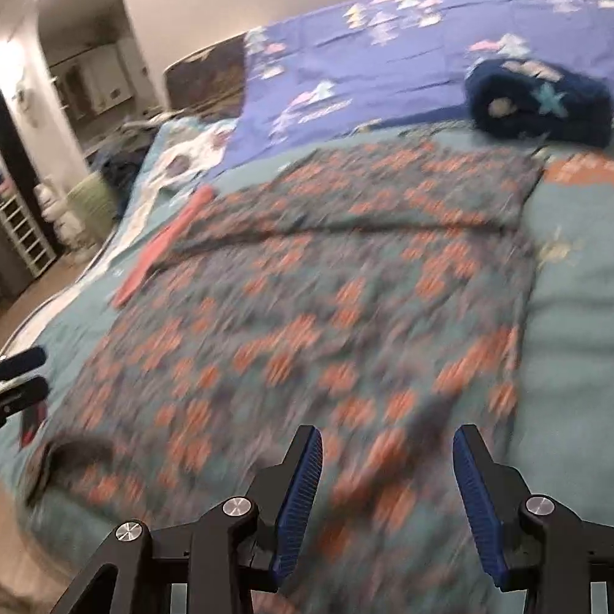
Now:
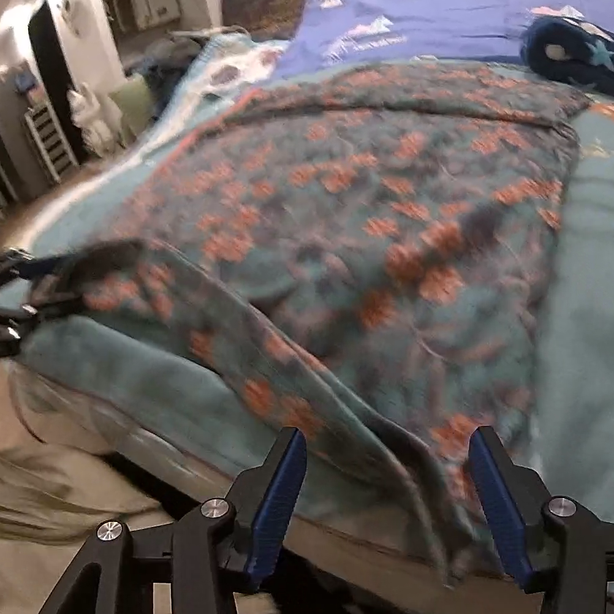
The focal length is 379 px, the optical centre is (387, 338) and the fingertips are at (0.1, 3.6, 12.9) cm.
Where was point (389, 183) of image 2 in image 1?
[327, 373]
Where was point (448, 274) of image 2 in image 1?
[398, 495]
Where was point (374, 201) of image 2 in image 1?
[314, 402]
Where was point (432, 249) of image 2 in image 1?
[377, 468]
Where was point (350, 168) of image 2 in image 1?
[287, 345]
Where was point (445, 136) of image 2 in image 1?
[385, 279]
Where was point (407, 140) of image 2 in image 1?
[345, 295]
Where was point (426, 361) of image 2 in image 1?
[386, 590]
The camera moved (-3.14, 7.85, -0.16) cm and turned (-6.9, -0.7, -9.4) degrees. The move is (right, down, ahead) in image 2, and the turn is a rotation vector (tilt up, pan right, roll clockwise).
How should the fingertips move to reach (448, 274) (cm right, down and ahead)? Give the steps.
In image 1: (398, 495)
Lens distortion: small
With the camera's turn undone = (398, 495) rotated by (6.9, 0.7, 9.4) degrees = (381, 444)
Shift in y = 444 - 274 = 170 px
Pixels from centre = 444 - 338 = 106 px
Depth = (focal length * move down - pixels from centre * move ahead) / shift = (379 * 7.85 - 106 * (-0.16)) / 170 = (2975.15 - (-16.96)) / 170 = 2992.11 / 170 = 17.6 cm
Right of the camera = (x - centre x) * depth / focal length = (448 - 387) * 17.6 / 379 = 2.8 cm
Down from the camera = (y - centre y) * depth / focal length = (274 - 338) * 17.6 / 379 = -3.0 cm
Offset = (right, down, depth) - fingertips = (2.8, -3.0, 17.6) - (0.1, 3.6, 12.9) = (2.7, -6.6, 4.7) cm
Is that point where the fingertips would close? no
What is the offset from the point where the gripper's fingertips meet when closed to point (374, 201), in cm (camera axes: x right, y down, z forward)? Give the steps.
In image 1: (314, 402)
Lens distortion: small
With the camera's turn undone = (314, 402) rotated by (6.9, 0.7, 9.4) degrees = (314, 344)
Shift in y = 344 - 201 = 143 px
Pixels from centre = 344 - 338 = 6 px
Depth = (focal length * move down - pixels from centre * move ahead) / shift = (379 * 7.85 - 6 * (-0.16)) / 143 = (2975.15 - (-0.96)) / 143 = 2976.11 / 143 = 20.8 cm
Right of the camera: about -0.7 cm
Down from the camera: about -7.9 cm
Offset = (right, down, depth) - fingertips = (-0.7, -7.9, 20.8) - (0.1, 3.6, 12.9) = (-0.8, -11.5, 7.9) cm
Is that point where the fingertips would close? no
